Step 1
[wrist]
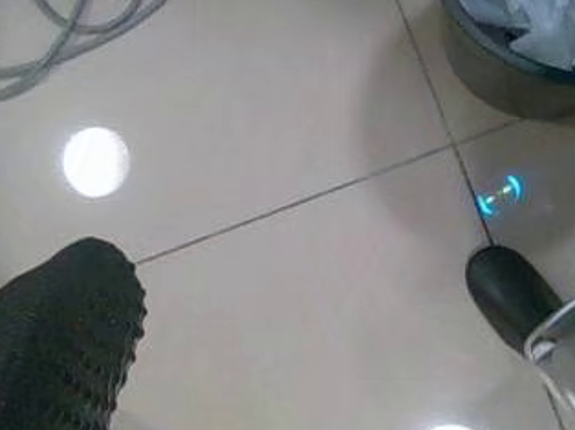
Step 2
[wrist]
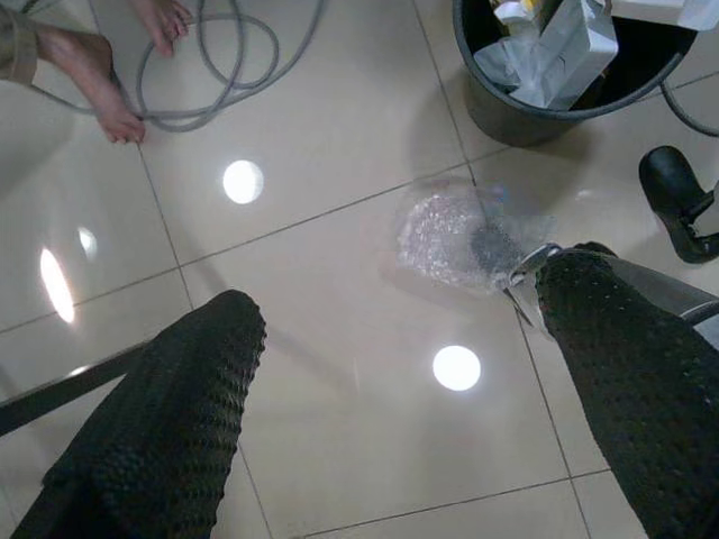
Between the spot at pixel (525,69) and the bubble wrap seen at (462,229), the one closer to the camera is the spot at pixel (525,69).
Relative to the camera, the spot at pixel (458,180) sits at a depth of 28.7 in.
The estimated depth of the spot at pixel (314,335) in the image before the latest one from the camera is 29.2 in.
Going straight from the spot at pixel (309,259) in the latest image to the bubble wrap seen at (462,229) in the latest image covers 10.2 in.
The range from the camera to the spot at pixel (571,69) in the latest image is 20.0 in.
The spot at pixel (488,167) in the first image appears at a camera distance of 28.3 in.
